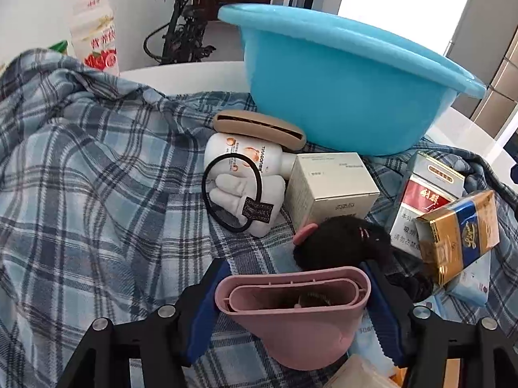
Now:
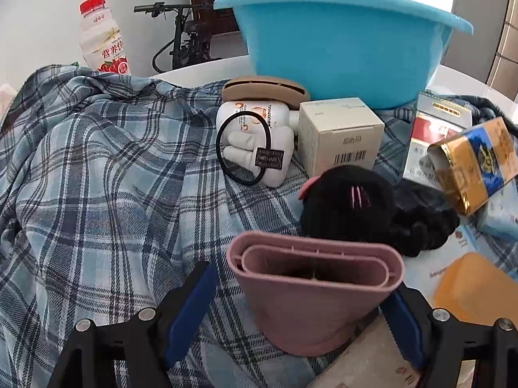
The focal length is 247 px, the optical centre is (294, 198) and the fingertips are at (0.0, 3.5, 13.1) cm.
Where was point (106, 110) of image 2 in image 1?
[88, 115]
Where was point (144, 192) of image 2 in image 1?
[124, 227]
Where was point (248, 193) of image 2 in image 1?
[232, 241]
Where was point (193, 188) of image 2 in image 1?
[176, 229]
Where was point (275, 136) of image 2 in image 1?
[265, 185]
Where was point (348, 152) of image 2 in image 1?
[339, 215]
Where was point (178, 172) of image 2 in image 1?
[159, 203]
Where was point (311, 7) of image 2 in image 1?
[319, 50]
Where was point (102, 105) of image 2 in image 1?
[84, 107]
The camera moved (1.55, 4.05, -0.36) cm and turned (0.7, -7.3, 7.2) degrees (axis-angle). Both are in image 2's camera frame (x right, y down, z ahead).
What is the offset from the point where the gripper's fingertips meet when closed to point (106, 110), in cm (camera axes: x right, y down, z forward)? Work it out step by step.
In image 1: (88, 115)
Lens distortion: too large to triangulate
Depth by eye ≈ 19.7 cm
Right of the camera ≈ -20.2 cm
Down from the camera ≈ -9.6 cm
Offset = (right, down, depth) - fingertips = (-20.2, -9.6, 19.7) - (0.0, 3.5, 13.1) = (-20.2, -13.1, 6.6) cm
Between the fingers? no
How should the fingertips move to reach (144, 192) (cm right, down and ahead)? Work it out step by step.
In image 1: (124, 227)
Lens distortion: too large to triangulate
Depth by eye ≈ 16.3 cm
Right of the camera ≈ -11.4 cm
Down from the camera ≈ -0.5 cm
Offset = (right, down, depth) - fingertips = (-11.4, -0.5, 16.3) - (0.0, 3.5, 13.1) = (-11.4, -4.0, 3.2) cm
Between the fingers? no
